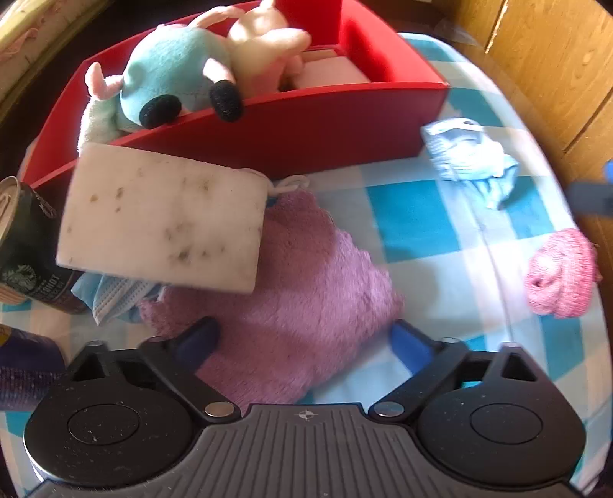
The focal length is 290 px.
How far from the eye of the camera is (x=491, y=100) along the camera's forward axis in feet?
0.729

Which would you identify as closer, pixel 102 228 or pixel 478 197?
pixel 102 228

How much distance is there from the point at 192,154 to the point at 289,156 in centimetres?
5.8

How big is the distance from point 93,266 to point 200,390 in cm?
7.4

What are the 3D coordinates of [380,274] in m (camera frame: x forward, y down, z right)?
(0.143, 0.008, 0.038)

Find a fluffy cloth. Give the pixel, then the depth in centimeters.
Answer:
(303, 299), 14.4 centimeters

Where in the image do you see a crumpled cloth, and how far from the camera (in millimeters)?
[467, 157], 159 millimeters

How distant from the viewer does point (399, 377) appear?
0.143 meters

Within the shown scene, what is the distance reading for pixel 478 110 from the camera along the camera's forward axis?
216mm

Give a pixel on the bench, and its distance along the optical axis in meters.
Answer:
(422, 245), 0.170 meters

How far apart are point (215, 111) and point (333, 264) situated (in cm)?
9.5

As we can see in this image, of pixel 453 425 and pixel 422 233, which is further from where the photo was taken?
pixel 422 233

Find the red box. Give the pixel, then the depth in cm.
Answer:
(307, 126), 14.7 cm

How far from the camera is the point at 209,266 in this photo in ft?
0.406

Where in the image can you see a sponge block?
[161, 222]

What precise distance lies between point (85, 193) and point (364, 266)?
13.8 cm

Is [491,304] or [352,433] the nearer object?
[352,433]

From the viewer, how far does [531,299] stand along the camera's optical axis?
0.138m

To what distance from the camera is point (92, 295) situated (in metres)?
0.119

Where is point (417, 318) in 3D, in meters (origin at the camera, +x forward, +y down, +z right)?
(0.154, 0.034, 0.065)

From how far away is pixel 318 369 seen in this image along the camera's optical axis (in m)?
0.134

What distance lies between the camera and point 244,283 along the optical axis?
13.2cm

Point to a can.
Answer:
(27, 245)
